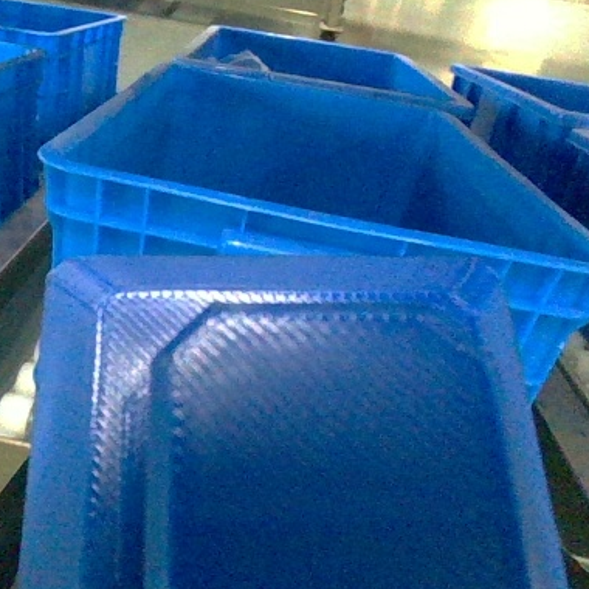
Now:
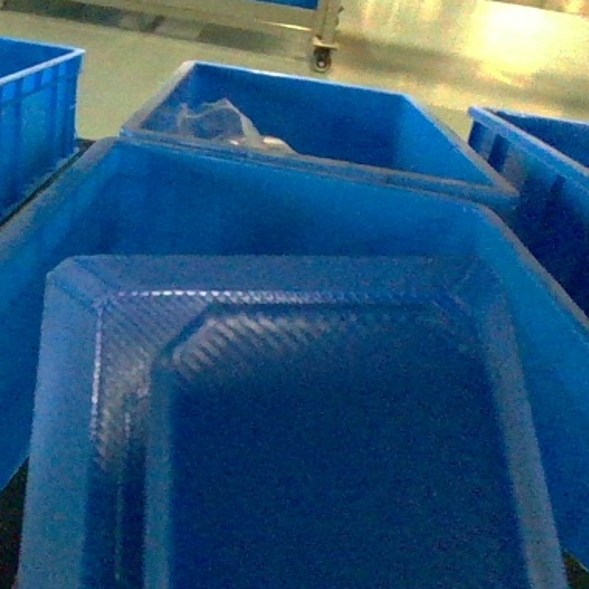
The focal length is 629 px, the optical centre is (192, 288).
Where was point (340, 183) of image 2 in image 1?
[340, 96]
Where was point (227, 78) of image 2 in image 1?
[246, 40]
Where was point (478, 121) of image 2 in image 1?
[458, 75]
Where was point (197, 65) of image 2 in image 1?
[221, 29]
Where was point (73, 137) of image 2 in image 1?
[115, 90]
